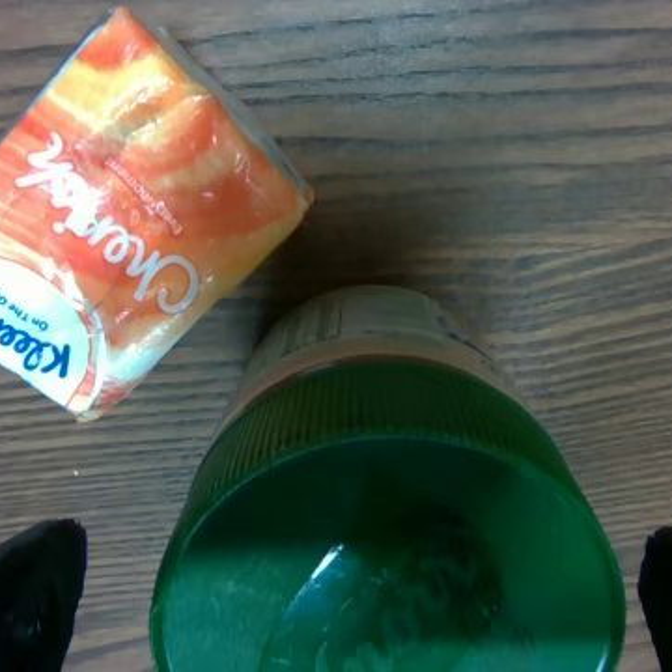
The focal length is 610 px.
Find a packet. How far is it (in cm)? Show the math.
Position in the image: (133, 198)
Edges: (6, 138), (204, 309)
Apparent size = √((204 - 6)² + (309 - 138)²) = 262 px
True size ≈ 5.0 cm
Distance from the camera = focal length · true size / apparent size = 610 · 5.0 / 262 = 11.6 cm
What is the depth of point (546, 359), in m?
0.16
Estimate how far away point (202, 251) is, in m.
0.12
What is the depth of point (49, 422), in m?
0.16
